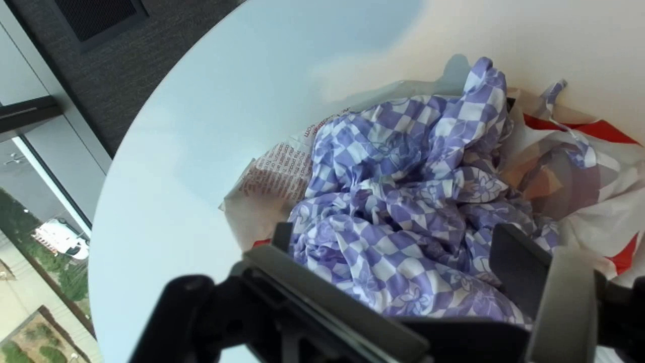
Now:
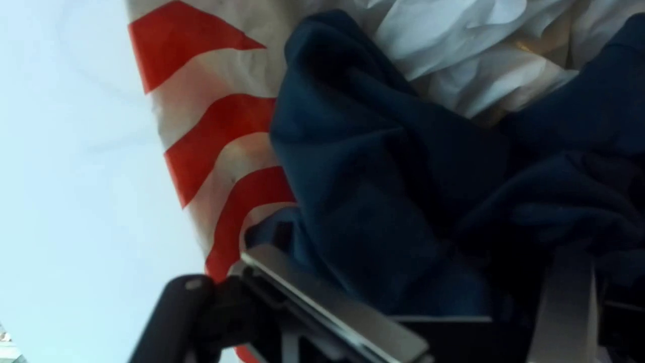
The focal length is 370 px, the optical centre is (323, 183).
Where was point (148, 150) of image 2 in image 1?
hidden
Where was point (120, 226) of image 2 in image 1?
hidden
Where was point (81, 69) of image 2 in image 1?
[194, 262]
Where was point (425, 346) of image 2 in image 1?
on the gripper
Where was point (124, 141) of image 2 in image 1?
hidden
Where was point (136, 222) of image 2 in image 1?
hidden
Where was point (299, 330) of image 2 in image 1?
on the gripper
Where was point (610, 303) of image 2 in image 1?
on the gripper
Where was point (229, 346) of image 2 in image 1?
on the gripper
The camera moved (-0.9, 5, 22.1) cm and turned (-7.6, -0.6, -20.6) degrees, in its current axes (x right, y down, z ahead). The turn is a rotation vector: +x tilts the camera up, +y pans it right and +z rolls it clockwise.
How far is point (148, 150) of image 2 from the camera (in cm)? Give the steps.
In image 1: hidden, so can't triangulate
Estimated depth ≈ 25.6 cm
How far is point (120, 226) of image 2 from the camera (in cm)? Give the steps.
In image 1: hidden, so can't triangulate
Estimated depth ≈ 30.1 cm
